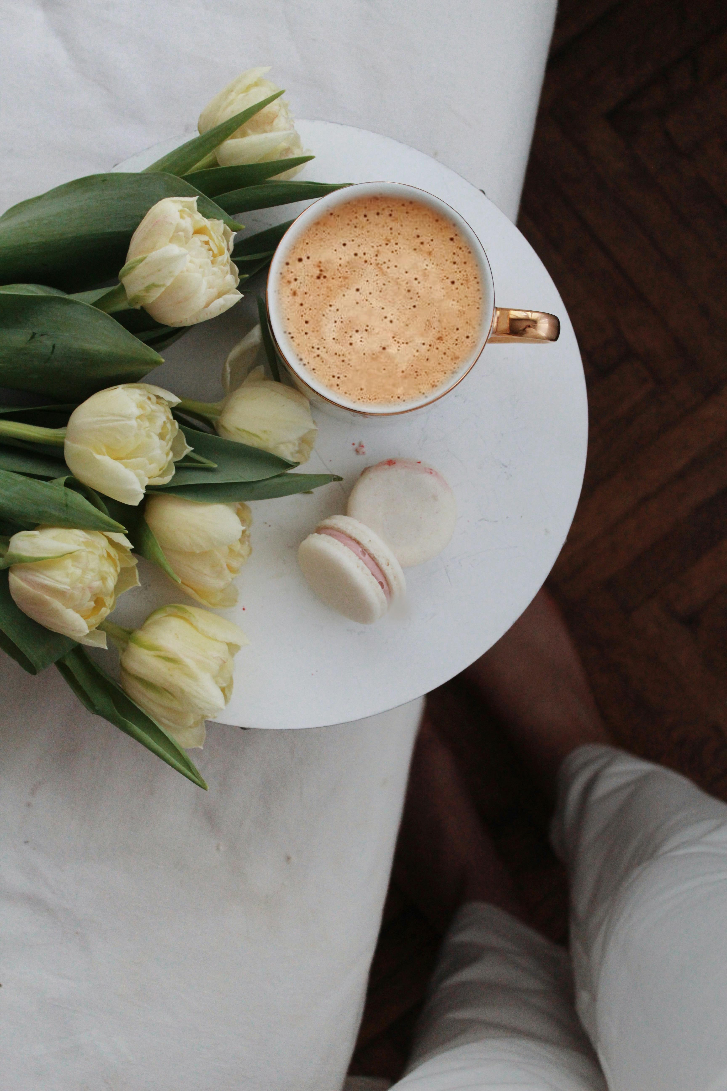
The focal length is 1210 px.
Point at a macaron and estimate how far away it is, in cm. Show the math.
Pixel: (351, 568)
Endpoints: (314, 530), (388, 608)
Size in pixels = sqrt((388 - 314)^2 + (608 - 530)^2) = 108 px
True size ≈ 4.4 cm
Distance = focal length * true size / size in pixels = 1210 * 4.4 / 108 = 49.3 cm
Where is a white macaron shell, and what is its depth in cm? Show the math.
Pixel: (406, 508)
Endpoints: (366, 469), (445, 546)
Size in pixels = sqrt((445 - 366)^2 + (546 - 469)^2) = 110 px
True size ≈ 4.6 cm
Distance = focal length * true size / size in pixels = 1210 * 4.6 / 110 = 50.6 cm
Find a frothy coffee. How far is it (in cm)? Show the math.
Pixel: (382, 300)
Endpoints: (366, 197), (395, 403)
Size in pixels = sqrt((395 - 366)^2 + (403 - 197)^2) = 208 px
True size ≈ 8.3 cm
Distance = focal length * true size / size in pixels = 1210 * 8.3 / 208 = 48.3 cm
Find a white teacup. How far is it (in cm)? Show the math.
Pixel: (487, 326)
Endpoints: (267, 294), (559, 324)
Size in pixels = sqrt((559 - 267)^2 + (324 - 294)^2) = 294 px
True size ≈ 11.7 cm
Distance = focal length * true size / size in pixels = 1210 * 11.7 / 294 = 48.2 cm
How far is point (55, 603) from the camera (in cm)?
42.2
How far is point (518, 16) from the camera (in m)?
0.565
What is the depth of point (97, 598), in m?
0.430
